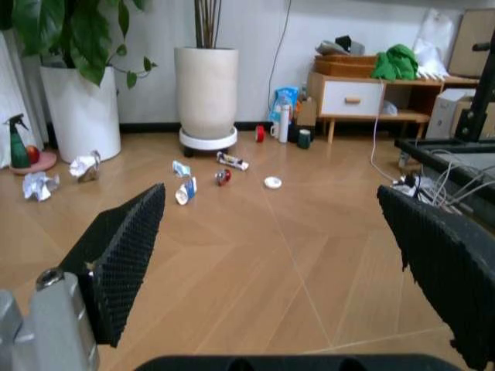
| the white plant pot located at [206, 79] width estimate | 36 cm |
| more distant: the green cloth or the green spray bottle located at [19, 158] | the green cloth |
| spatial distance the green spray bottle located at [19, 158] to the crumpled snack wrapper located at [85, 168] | 40 cm |
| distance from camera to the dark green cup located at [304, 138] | 181 cm |
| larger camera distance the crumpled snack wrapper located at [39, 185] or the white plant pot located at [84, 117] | the white plant pot |
